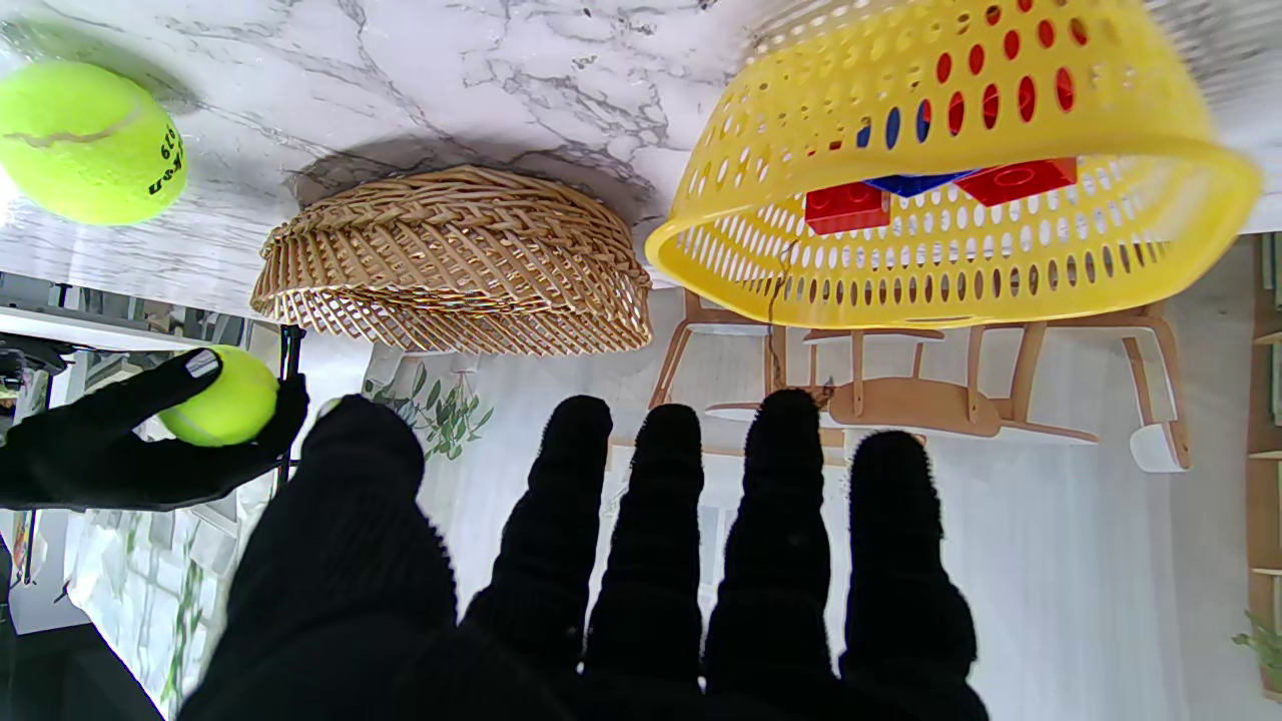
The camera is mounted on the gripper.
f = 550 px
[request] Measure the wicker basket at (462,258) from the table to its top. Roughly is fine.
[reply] Its top is 0.07 metres up.
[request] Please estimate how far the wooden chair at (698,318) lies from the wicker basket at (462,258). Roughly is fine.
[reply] I get 0.55 metres.
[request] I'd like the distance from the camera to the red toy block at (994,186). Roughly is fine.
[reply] 0.21 metres, roughly.
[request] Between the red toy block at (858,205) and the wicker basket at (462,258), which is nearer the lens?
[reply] Pretty sure it's the red toy block.
